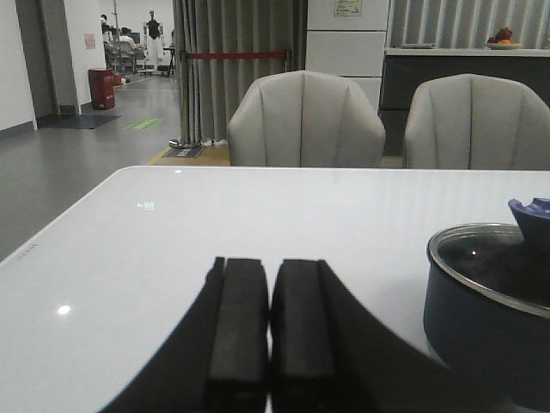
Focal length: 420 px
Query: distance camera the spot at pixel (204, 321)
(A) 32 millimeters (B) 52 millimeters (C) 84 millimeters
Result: C
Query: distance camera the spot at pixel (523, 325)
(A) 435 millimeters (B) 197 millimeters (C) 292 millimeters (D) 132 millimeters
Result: C
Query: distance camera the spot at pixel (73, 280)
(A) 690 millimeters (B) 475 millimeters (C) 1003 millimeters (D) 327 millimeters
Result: B
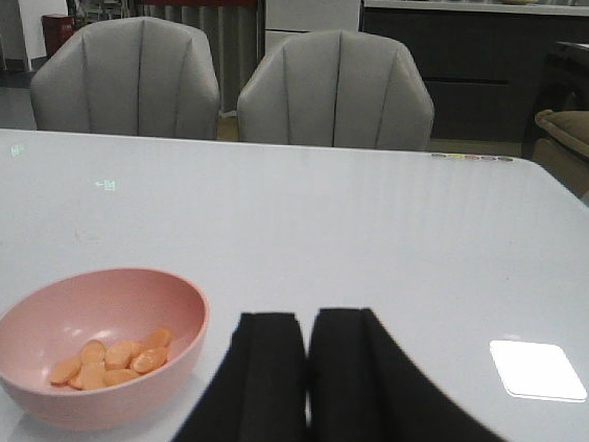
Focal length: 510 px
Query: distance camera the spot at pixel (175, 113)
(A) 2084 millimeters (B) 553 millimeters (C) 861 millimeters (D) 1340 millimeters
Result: D
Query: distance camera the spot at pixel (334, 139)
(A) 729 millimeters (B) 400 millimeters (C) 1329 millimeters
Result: C
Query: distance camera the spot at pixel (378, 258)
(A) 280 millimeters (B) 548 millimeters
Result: B
